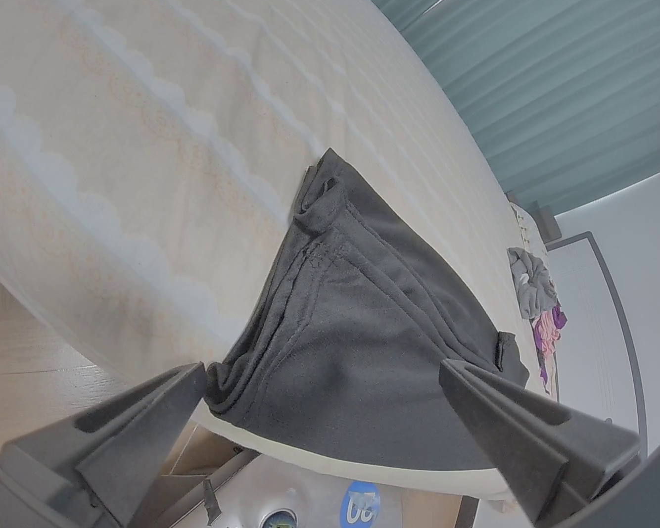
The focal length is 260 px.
est. distance point (522, 78) to point (459, 113) (centimetres):
44
z offset point (547, 243) from point (143, 286) (centimetres):
136
estimated 3D distance, point (401, 44) to point (547, 243) (centimetres):
157
distance from point (228, 144) to point (143, 286) (centimetres):
9
camera-to-point (459, 113) distance (centimetres):
133
measured depth of point (228, 144) (centimetres):
13
